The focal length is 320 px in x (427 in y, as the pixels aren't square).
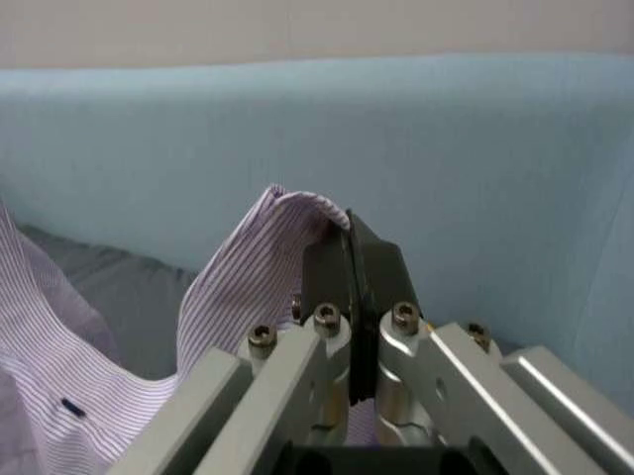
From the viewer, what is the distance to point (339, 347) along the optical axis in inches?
3.46

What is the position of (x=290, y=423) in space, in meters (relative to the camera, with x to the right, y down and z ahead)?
(-0.005, 0.029, 0.067)

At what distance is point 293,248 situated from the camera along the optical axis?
14.2cm

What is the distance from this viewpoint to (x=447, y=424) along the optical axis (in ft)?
0.246

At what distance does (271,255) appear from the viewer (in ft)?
0.456

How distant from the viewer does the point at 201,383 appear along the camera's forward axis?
0.072 metres

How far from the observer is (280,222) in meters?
0.136

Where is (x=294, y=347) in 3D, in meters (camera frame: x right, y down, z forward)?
(-0.005, 0.020, 0.078)

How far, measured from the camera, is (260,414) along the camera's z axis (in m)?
0.063

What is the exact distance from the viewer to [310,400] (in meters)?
0.077

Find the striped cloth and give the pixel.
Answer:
(248,287)
